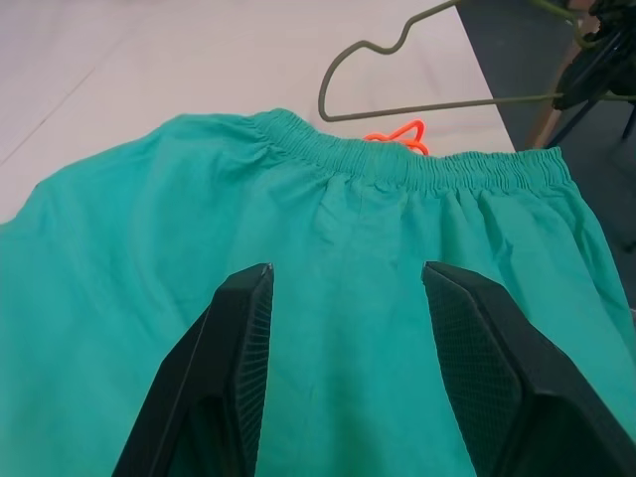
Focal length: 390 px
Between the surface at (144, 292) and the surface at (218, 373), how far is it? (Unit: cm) approximately 15.0 cm
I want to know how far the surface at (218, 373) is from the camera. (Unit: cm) approximately 6.3 cm
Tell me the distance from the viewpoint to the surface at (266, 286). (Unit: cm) approximately 9.5 cm
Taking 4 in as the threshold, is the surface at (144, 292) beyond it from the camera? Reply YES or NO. YES
